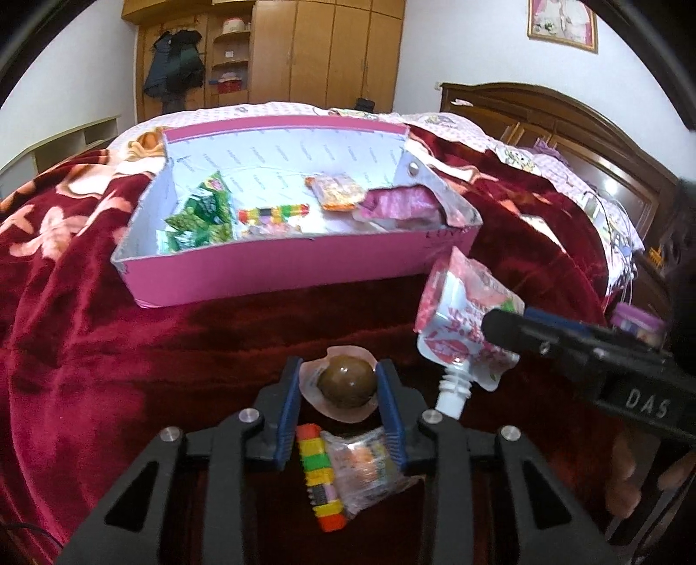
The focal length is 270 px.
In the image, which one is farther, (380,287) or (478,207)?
(478,207)

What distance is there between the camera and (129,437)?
0.269ft

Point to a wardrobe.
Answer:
[305,52]

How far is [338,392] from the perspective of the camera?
0.108 metres

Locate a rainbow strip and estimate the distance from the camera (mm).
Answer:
(319, 478), 93 mm

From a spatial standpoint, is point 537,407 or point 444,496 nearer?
point 444,496

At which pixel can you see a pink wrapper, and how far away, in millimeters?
(346, 385), 108 millimeters

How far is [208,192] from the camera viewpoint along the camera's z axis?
0.191 meters

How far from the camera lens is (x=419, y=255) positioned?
0.193 meters

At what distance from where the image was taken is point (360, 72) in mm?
2100

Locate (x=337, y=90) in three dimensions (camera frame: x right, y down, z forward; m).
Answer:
(0.008, -2.196, 2.206)

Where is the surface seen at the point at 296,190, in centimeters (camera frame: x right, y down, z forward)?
(-4.6, -12.3, 28.7)

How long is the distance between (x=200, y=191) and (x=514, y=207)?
0.439m

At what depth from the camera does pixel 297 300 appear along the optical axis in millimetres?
171

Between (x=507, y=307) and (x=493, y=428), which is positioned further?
(x=507, y=307)

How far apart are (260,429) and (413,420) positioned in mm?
49

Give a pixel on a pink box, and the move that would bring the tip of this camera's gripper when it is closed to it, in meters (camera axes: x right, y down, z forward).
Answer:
(279, 270), offset (-0.036, -0.052, 0.033)

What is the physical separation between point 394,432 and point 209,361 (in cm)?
9.7

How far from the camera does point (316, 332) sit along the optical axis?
0.500 feet

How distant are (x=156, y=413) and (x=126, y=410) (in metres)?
0.017

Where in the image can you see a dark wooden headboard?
(566,126)

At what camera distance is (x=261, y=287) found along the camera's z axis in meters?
0.171
